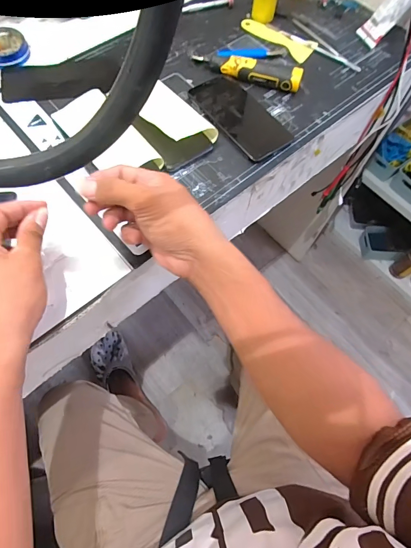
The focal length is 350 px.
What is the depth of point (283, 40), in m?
0.53
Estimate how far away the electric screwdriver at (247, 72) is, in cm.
48.6
